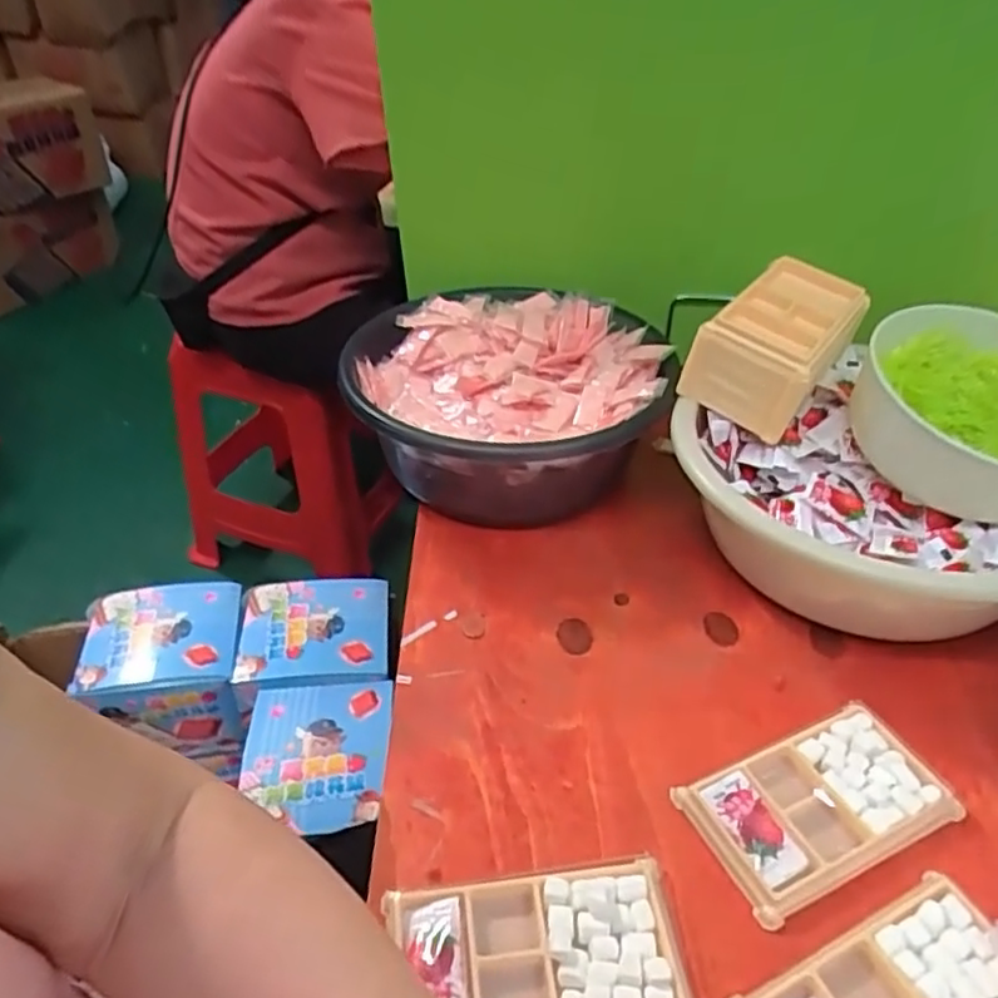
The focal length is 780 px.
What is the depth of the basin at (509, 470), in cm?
64.7
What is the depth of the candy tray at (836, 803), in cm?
42.3
